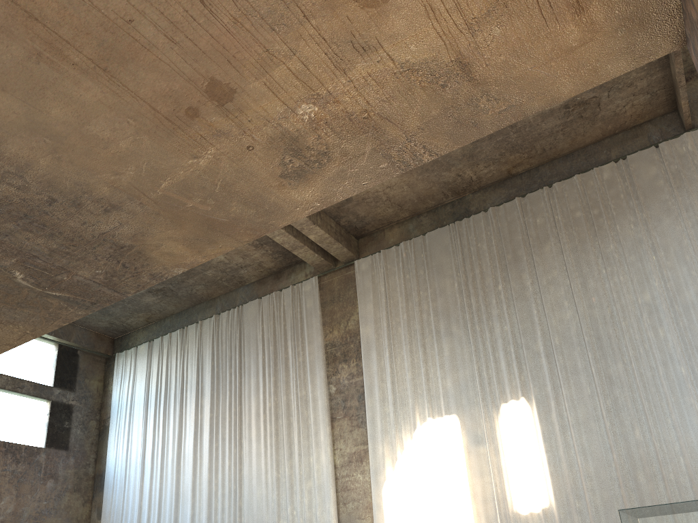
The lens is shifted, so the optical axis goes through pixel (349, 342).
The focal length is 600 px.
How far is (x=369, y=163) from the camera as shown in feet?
12.9

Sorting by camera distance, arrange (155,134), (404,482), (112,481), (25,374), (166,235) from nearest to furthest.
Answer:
(155,134)
(166,235)
(404,482)
(112,481)
(25,374)

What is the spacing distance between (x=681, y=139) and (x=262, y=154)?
401 inches

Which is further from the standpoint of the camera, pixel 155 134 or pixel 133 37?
pixel 155 134

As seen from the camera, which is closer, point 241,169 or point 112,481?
point 241,169

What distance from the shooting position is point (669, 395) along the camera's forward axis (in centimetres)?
984

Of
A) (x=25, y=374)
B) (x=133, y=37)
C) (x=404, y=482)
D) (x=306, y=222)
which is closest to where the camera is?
(x=133, y=37)

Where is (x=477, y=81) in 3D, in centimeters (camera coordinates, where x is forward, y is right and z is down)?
(336, 72, -146)

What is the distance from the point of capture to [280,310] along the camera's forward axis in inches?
601

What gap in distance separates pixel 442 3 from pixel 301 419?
37.8 feet

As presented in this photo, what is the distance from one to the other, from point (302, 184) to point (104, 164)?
49.6 inches

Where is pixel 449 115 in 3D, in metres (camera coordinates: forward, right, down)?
(3.58, 0.60, -1.36)

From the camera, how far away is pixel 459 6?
292cm

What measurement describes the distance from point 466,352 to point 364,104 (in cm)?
906

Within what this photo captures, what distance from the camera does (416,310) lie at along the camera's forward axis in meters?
13.0

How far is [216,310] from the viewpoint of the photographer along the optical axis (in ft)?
55.4

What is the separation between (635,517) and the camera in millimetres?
41924

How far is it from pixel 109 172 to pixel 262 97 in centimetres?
119

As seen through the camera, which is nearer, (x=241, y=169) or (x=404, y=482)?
(x=241, y=169)

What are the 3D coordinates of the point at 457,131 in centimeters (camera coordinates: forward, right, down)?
(371, 67, -131)

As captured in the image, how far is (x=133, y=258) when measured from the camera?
188 inches

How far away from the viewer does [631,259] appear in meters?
10.8

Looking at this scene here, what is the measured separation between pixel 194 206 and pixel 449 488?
8679 millimetres
